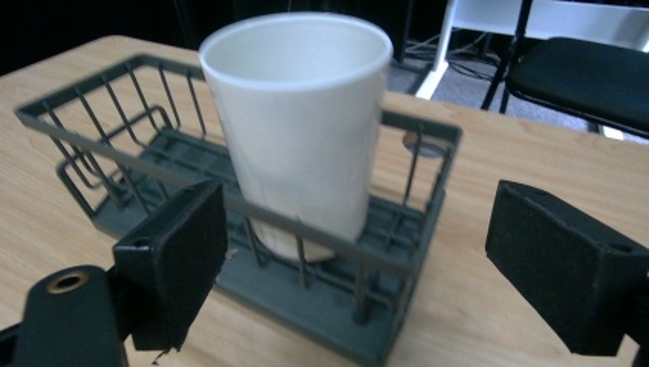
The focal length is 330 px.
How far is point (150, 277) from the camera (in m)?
0.062
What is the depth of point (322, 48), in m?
0.160
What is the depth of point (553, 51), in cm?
91.3
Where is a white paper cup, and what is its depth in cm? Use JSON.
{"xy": [302, 121], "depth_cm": 11.2}
